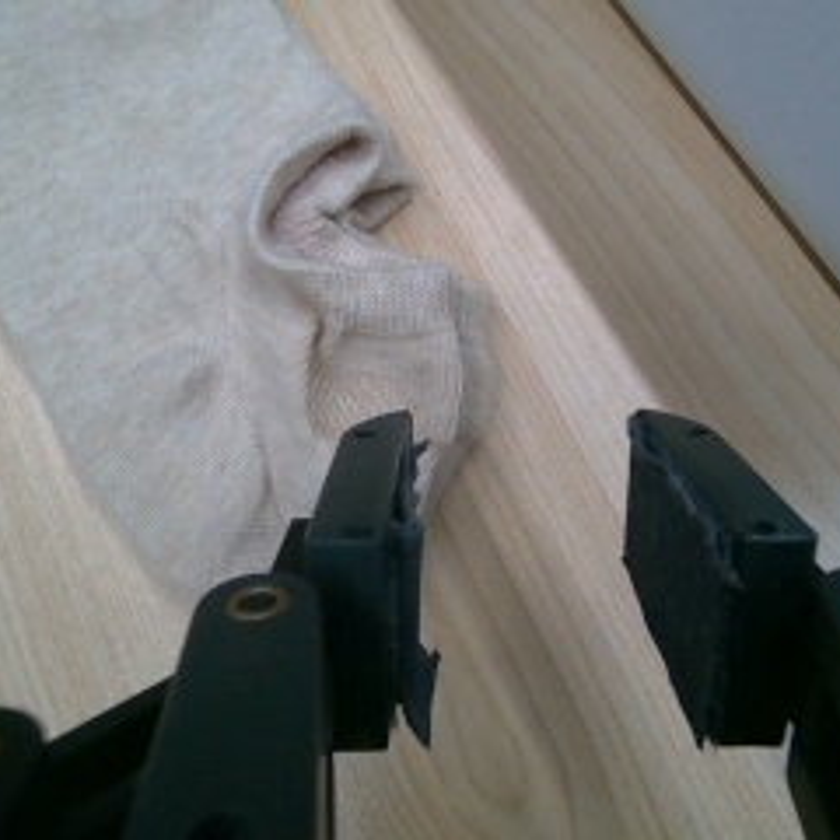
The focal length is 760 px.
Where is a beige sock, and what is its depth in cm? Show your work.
Pixel: (176, 166)
Opposite edges: (1, 318), (400, 168)
Size in pixels = √((400 - 1)² + (318 - 168)²) = 426 px
True size ≈ 9.0 cm
Depth = focal length × true size / size in pixels = 760 × 9.0 / 426 = 16.1 cm
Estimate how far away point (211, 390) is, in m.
0.152
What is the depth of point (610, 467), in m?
0.147
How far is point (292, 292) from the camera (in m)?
0.155
